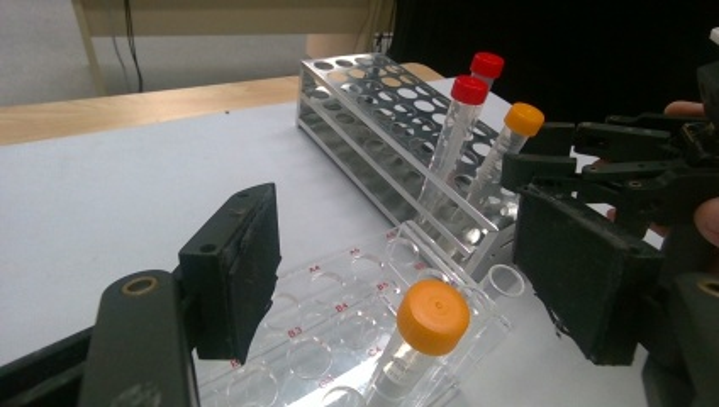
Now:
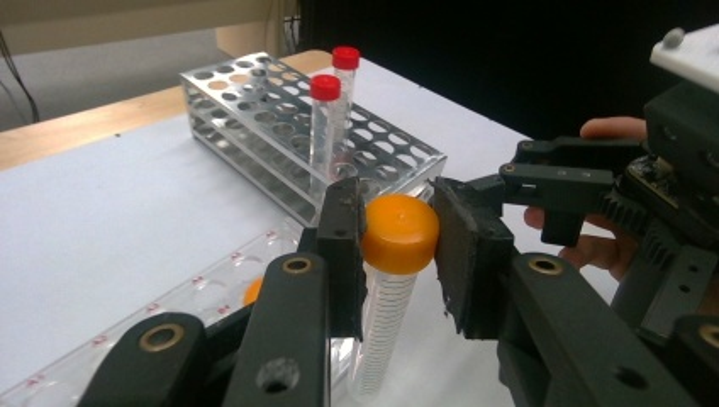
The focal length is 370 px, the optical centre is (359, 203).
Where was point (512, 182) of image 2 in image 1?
moved
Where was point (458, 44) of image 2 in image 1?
[556, 80]
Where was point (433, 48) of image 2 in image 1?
[527, 80]
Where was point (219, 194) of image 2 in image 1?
[317, 186]
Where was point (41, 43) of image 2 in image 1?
[160, 28]
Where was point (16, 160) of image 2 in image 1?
[135, 121]
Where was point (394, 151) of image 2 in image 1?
hidden
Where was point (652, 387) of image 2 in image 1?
on the gripper
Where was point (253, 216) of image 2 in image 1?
[349, 214]
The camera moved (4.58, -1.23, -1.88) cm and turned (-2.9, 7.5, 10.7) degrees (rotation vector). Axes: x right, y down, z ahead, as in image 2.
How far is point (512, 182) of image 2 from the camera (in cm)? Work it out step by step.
Match in image 1: it moved, so can't triangulate
Estimated depth: about 18.1 cm
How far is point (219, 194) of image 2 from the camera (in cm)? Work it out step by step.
Match in image 1: (317, 186)
Lens distortion: small
Without the rotation = (317, 186) rotated by (2.9, -7.5, -10.7) degrees = (263, 180)
Disparity in x = 263 - 219 = 44 px
Pixels from centre = 263 - 359 = -96 px
Depth = (focal length * move right - pixels from centre * move ahead) / disparity = (370 * 4.58 - (-96) * (-1.88)) / 44 = (1694.6 - 180.48) / 44 = 1514.12 / 44 = 34.4 cm
